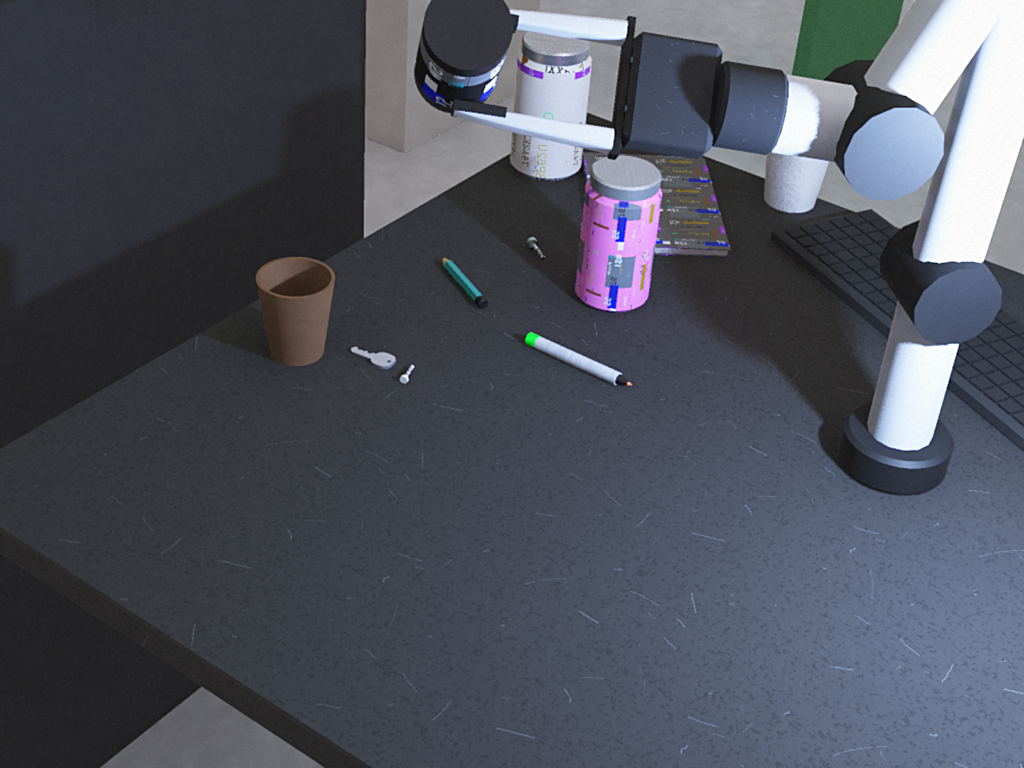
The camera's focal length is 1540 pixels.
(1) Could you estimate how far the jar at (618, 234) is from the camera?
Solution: Roughly 1.42 metres.
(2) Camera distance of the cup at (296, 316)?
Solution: Roughly 1.33 metres.
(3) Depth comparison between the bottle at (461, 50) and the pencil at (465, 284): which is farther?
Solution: The pencil.
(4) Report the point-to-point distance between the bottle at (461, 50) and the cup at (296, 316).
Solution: Roughly 0.43 metres.
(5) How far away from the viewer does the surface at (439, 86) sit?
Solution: Roughly 1.01 metres.
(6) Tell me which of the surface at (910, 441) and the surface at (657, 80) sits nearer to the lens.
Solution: The surface at (657, 80).
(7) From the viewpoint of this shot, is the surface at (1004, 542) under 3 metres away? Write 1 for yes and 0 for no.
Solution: 1
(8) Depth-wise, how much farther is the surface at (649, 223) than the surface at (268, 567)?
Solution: Roughly 0.26 metres.
